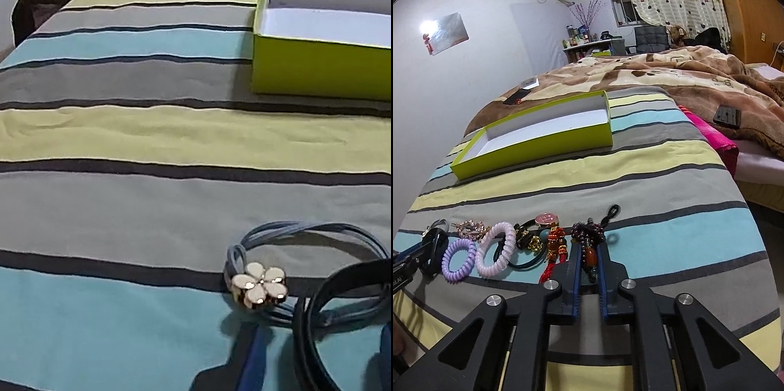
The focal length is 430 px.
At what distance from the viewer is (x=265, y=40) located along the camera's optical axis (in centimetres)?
20.0

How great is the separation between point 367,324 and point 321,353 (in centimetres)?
1.9

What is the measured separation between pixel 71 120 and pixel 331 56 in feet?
0.45

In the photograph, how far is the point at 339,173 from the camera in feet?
0.56

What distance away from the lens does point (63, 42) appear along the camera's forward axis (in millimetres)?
299

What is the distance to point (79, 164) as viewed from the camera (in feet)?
0.64

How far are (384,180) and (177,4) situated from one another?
24.9 cm

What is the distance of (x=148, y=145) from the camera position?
0.649 feet

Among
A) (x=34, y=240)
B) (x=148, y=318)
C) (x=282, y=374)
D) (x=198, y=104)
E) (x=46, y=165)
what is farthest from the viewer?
(x=198, y=104)

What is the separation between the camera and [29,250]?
162 mm

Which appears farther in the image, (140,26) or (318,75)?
(140,26)

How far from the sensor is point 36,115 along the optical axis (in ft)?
0.76

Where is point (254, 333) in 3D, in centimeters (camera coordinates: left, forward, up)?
(-1.4, 10.5, -3.6)

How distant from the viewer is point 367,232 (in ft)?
0.48

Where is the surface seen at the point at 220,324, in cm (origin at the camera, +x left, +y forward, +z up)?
(-0.7, 13.1, -4.0)

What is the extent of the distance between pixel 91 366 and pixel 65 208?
7.2 cm

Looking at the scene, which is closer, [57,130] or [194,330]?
[194,330]

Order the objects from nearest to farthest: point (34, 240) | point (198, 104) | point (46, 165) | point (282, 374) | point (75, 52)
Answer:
point (282, 374), point (34, 240), point (46, 165), point (198, 104), point (75, 52)

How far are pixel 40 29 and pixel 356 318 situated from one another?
0.33 m

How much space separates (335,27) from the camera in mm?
276

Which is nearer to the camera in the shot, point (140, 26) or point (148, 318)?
point (148, 318)

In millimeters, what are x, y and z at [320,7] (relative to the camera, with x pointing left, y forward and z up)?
(-92, 308, 152)

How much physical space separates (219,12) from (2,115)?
17.7 cm
